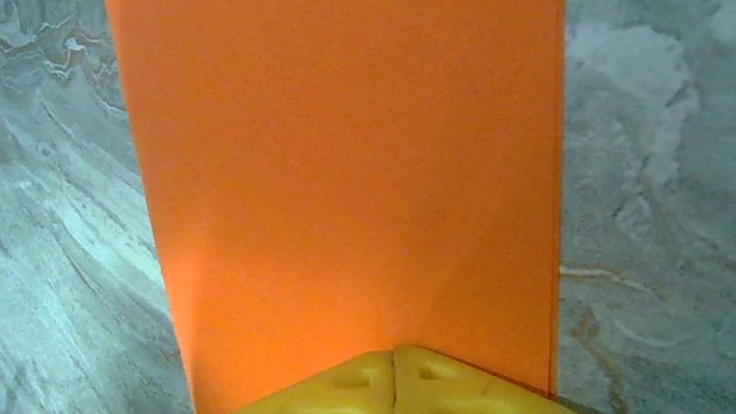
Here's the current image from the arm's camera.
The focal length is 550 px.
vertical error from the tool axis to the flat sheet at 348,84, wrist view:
Up by 48 millimetres
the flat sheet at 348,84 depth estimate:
84 millimetres
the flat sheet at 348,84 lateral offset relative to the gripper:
Left by 7 millimetres
